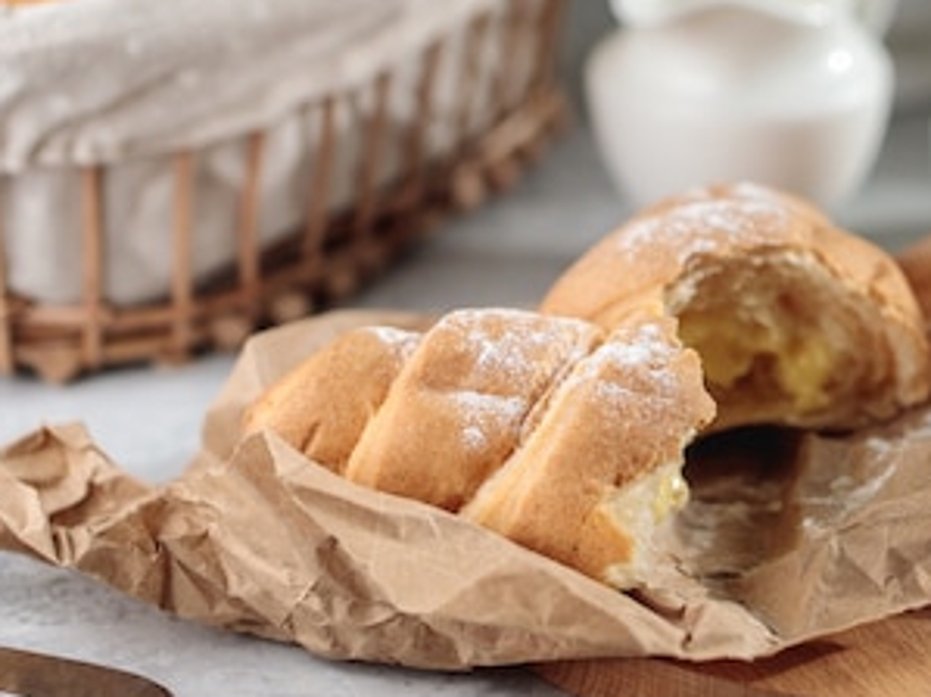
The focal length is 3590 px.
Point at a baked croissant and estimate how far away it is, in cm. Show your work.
Position in the image: (505, 427)
Endpoints: (269, 390), (680, 452)
Size in pixels = √((680 - 269)² + (452 - 390)²) = 416 px
Actual size ≈ 9.5 cm
Depth = focal length · actual size / size in pixels = 3590 · 9.5 / 416 = 82.0 cm
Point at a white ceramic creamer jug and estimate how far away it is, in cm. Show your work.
Position in the image: (748, 66)
Endpoints: (596, 132), (895, 1)
Size in pixels = √((895 - 596)² + (132 - 1)²) = 326 px
Actual size ≈ 9.4 cm
Depth = focal length · actual size / size in pixels = 3590 · 9.4 / 326 = 103.5 cm
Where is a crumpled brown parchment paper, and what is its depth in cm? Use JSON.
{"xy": [527, 605], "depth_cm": 79.5}
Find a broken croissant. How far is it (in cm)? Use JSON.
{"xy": [764, 306], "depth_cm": 90.2}
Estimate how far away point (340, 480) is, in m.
0.809
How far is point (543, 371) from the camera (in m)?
0.828
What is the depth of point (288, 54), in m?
0.950
